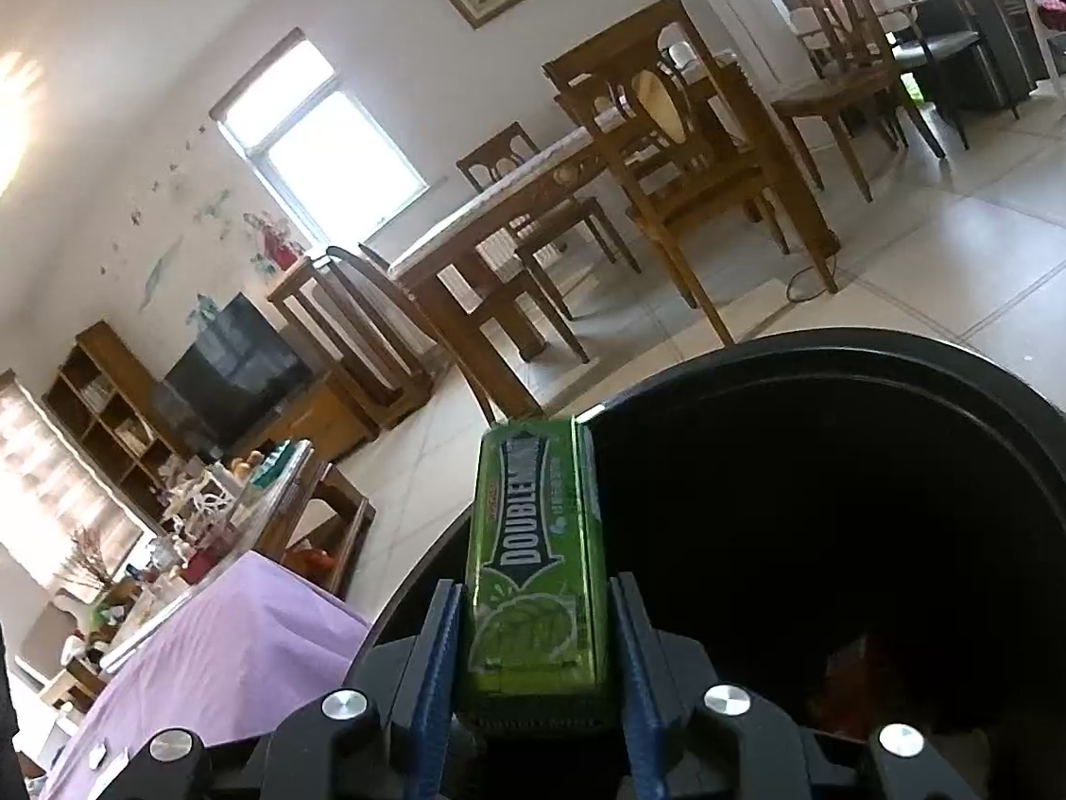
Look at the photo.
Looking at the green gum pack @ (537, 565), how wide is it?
That'd be about 3 cm.
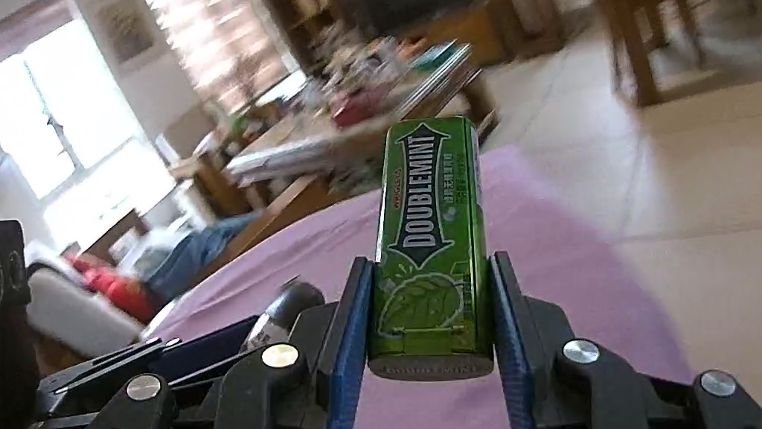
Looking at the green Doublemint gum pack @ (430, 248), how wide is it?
That'd be about 3 cm.
